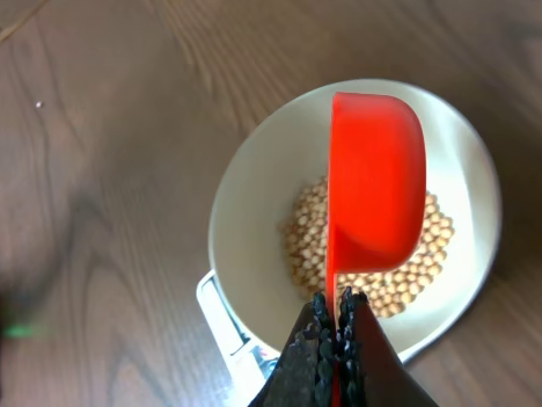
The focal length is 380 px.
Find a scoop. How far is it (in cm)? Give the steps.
Position in the image: (376, 147)
Edges: (327, 205), (422, 208)
Apparent size = sqrt((422 - 327)^2 + (208 - 205)^2) = 95 px
Physical size: about 2.8 cm
Depth = focal length * physical size / apparent size = 380 * 2.8 / 95 = 11.2 cm
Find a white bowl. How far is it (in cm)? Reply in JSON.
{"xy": [278, 162], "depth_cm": 27.1}
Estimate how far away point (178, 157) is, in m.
0.419
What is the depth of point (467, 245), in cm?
21.7
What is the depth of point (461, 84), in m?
0.323
